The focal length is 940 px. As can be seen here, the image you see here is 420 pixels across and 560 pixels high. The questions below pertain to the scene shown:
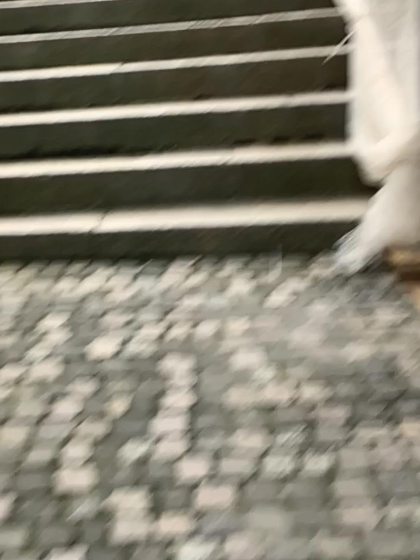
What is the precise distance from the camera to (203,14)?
4802 mm

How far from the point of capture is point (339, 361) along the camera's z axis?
273cm

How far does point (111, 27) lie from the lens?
187 inches

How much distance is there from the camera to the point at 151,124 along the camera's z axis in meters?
4.12

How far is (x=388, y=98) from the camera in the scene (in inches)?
130

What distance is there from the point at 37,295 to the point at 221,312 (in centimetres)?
66

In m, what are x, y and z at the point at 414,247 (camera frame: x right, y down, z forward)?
(0.71, -0.12, 3.30)

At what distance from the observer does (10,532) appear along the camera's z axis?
2136 millimetres

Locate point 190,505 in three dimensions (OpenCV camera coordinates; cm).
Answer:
(-5, 52, 220)

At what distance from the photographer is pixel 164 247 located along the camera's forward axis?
11.6 ft

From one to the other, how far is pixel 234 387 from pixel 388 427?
44 cm

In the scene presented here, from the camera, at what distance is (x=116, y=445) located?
243 cm

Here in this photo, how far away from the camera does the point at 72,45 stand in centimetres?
464

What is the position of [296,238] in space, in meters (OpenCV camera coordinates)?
(0.32, -0.16, 3.53)
